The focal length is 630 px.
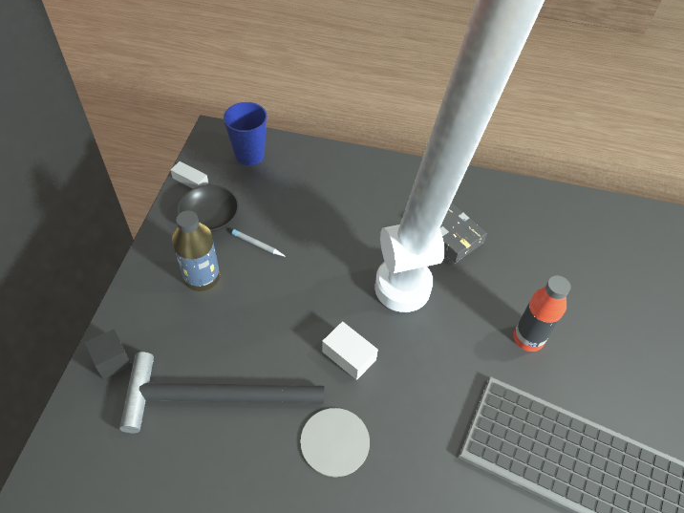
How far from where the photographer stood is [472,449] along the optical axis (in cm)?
85.1

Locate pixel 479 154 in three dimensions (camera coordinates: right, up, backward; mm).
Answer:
(465, 347, -2155)

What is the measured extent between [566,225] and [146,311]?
2.361 ft

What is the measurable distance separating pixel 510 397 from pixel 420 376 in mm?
129

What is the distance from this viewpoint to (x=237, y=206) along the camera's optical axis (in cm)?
107.3

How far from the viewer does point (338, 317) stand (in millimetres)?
982

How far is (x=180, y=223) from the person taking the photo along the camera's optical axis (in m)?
0.894

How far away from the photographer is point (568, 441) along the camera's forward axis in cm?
86.5

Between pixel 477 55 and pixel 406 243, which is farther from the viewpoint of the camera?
pixel 406 243

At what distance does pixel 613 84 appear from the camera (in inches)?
94.36

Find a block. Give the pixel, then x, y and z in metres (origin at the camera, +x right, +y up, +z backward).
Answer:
[188,176], at (-0.270, 0.141, -1.113)

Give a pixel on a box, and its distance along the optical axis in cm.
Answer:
(459, 234), 105.0 cm

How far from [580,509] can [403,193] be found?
22.76 inches

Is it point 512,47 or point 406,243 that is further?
point 406,243

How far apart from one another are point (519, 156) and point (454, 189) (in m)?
1.511

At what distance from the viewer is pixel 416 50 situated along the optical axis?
2.477 metres

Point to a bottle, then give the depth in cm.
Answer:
(195, 252), 91.9 cm

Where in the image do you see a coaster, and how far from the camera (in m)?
(334,442), 0.862 m

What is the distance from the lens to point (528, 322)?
0.912 meters

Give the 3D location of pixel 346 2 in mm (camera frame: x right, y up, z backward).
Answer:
(18, 1062, -2649)
